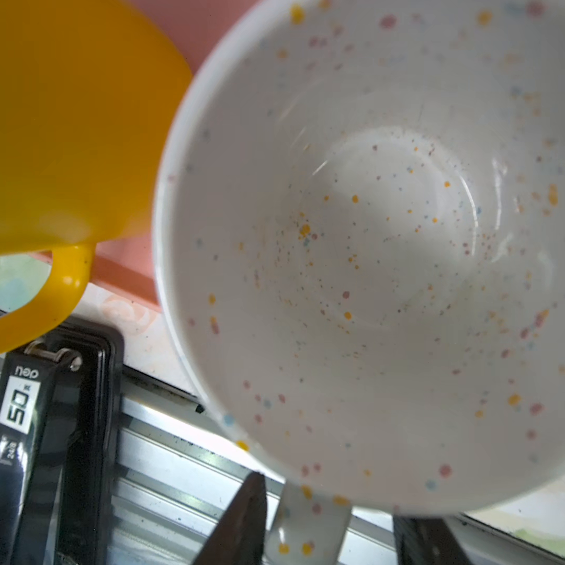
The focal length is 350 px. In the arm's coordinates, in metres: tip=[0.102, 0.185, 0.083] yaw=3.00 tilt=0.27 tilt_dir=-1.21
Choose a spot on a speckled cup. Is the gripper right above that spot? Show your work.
Speckled cup: pixel (426, 194)
Where the gripper would land: (326, 490)
Error right in the picture: about 0.029 m
Error up in the picture: about 0.073 m
Picture right, in the arm's axes = (cos(yaw), sin(yaw)) = (cos(3.00), sin(3.00)) = (-0.990, 0.141)
Picture up, in the arm's axes = (-sin(yaw), cos(yaw)) = (-0.141, -0.990)
Move = error right * picture right + error up * picture up = 0.029 * (-0.990, 0.141) + 0.073 * (-0.141, -0.990) = (-0.039, -0.068) m
New position = tip + move = (0.102, 0.185) + (-0.039, -0.068) = (0.063, 0.117) m
Length of the move = sqrt((-0.039)^2 + (-0.068)^2) = 0.078 m
Lined up (within 0.02 m)? 0.078 >= 0.02, so no
